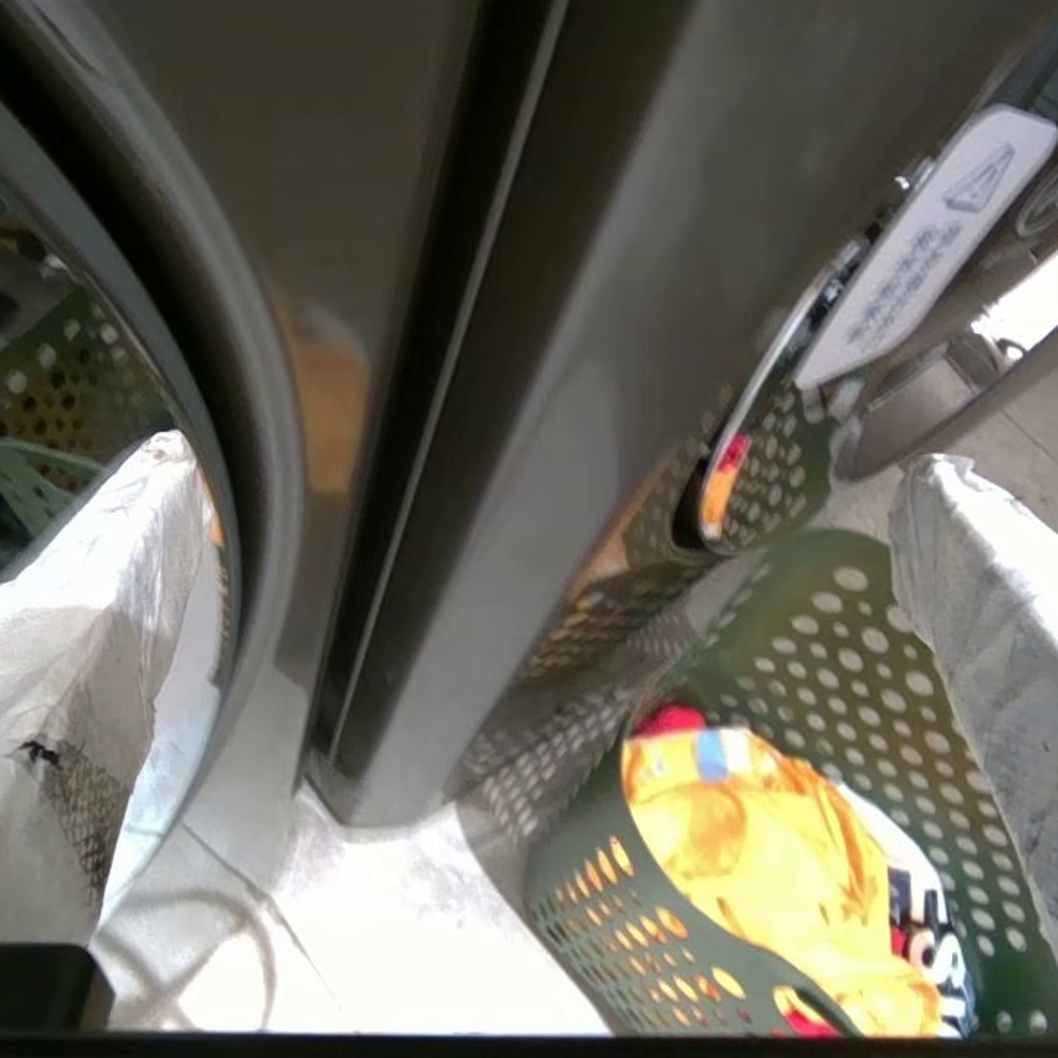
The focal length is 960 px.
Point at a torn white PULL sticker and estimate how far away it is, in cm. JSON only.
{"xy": [995, 156], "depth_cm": 24.1}
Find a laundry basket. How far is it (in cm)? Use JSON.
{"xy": [805, 670], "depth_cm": 65.8}
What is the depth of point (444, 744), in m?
0.534
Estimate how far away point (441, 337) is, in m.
0.266
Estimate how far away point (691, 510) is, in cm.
37.5
